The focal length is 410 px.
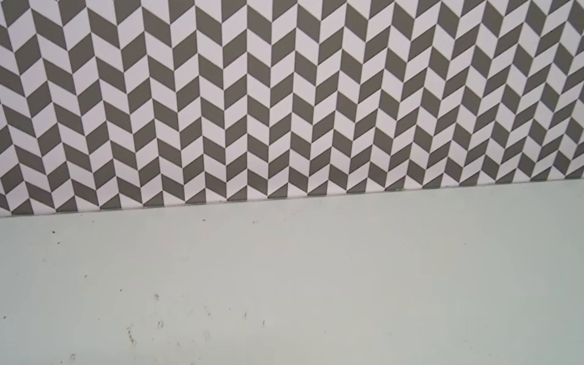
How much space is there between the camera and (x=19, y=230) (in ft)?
1.318

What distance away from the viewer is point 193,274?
0.358 meters

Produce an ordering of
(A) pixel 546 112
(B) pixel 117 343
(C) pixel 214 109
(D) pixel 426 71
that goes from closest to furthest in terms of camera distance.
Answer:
(B) pixel 117 343
(C) pixel 214 109
(D) pixel 426 71
(A) pixel 546 112

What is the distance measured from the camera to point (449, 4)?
1.541 ft

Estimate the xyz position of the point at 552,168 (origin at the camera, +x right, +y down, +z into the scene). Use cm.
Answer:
(32.3, -1.5, 58.7)

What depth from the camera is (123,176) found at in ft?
1.465

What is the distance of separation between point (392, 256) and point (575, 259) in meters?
0.162

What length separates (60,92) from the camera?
39.7 centimetres

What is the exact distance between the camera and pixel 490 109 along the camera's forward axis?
530mm

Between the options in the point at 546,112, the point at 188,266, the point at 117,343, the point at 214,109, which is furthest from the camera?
the point at 546,112

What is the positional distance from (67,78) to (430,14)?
1.237ft

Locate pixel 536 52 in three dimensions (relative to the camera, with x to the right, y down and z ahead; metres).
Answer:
(0.261, -0.132, 0.515)

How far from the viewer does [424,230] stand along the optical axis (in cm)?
44.4

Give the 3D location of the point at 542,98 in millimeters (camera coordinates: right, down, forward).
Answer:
(283, -89, 541)

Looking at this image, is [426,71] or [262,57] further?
[426,71]

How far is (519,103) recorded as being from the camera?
536mm

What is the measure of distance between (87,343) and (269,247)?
7.35 inches

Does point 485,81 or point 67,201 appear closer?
point 67,201

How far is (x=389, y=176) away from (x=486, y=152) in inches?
4.71

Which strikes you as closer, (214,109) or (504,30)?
(214,109)

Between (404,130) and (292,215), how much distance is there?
169 mm

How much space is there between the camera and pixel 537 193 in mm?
529

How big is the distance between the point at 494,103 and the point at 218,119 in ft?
1.048
